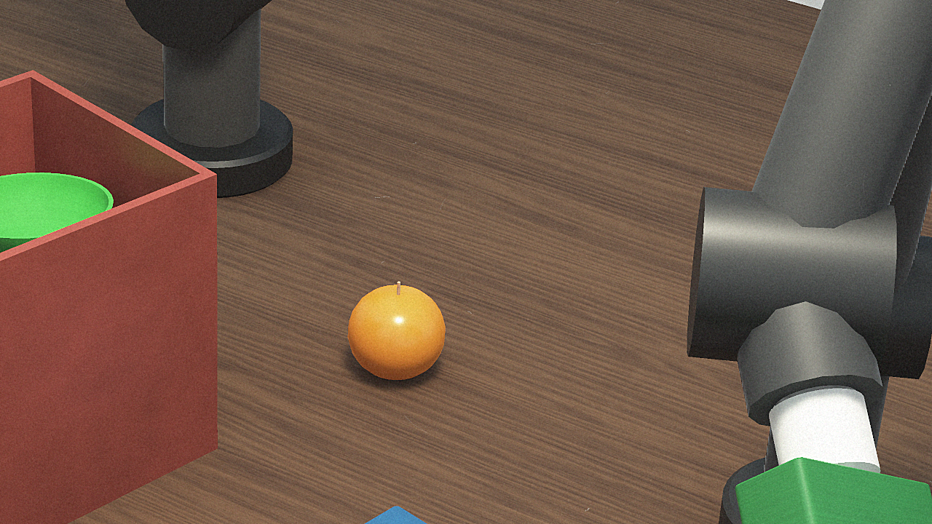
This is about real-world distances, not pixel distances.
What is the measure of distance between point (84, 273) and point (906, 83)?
0.545m

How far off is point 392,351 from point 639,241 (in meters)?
0.318

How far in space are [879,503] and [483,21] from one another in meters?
1.175

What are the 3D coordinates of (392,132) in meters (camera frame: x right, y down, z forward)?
(-0.066, -0.116, 2.010)

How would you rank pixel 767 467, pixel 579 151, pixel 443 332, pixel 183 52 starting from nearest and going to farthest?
pixel 767 467
pixel 443 332
pixel 183 52
pixel 579 151

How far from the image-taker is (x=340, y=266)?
5.926 feet

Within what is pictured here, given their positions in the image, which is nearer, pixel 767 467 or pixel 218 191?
pixel 767 467

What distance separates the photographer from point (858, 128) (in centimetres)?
115.5

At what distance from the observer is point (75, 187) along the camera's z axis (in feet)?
5.032

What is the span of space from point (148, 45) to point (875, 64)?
111.4cm

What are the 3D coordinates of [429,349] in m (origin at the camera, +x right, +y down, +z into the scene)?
(-0.026, 0.064, 1.641)

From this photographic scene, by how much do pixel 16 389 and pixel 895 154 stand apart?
0.580 metres

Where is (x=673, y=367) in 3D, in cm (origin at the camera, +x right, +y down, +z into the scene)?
(15.7, 8.0, 170.4)

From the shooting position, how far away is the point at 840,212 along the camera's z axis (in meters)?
1.156

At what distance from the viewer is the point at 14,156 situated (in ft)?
5.236

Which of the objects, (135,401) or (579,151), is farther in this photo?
(579,151)

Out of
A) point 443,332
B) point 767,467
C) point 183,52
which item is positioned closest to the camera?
point 767,467

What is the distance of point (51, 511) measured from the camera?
1.484 meters

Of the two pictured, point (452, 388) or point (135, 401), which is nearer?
point (135, 401)

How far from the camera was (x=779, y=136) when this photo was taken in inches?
46.44

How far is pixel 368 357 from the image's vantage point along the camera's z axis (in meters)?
1.640

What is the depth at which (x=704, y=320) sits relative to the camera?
3.794ft

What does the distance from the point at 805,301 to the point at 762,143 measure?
35.34 inches
